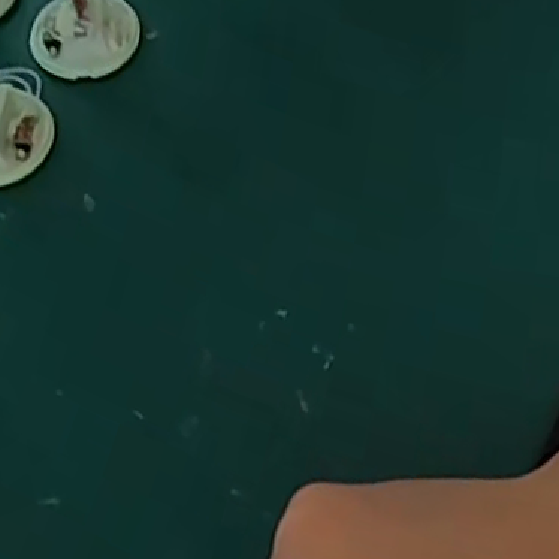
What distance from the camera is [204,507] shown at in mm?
271

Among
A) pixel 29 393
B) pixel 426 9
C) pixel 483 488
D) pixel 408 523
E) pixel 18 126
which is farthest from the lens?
pixel 426 9

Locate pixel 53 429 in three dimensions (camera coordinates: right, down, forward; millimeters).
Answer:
(-66, 43, 282)

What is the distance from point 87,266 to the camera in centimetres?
30.3

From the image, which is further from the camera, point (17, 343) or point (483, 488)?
point (17, 343)

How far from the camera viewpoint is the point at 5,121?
319 millimetres

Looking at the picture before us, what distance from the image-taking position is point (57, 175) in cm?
32.0

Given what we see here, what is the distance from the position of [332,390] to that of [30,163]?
128mm

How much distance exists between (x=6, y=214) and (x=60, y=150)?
3.0cm

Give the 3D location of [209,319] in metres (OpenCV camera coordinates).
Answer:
(-0.021, 0.012, 0.293)

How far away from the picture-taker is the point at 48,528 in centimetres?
27.0

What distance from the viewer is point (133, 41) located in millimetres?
339

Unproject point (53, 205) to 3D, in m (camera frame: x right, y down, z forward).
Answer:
(-0.075, -0.025, 0.315)

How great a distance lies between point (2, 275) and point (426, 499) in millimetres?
154

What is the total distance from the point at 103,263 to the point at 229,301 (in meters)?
0.04

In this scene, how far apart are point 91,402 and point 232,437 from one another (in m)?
0.04

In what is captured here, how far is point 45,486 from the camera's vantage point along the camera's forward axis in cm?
27.5

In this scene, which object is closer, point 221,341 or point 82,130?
point 221,341

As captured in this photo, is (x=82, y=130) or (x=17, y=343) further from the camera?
(x=82, y=130)

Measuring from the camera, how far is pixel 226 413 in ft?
0.92

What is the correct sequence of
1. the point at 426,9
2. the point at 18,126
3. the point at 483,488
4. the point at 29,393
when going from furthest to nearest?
the point at 426,9 → the point at 18,126 → the point at 29,393 → the point at 483,488

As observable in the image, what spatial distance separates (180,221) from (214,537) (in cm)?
9.7

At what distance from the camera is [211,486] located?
0.27 metres
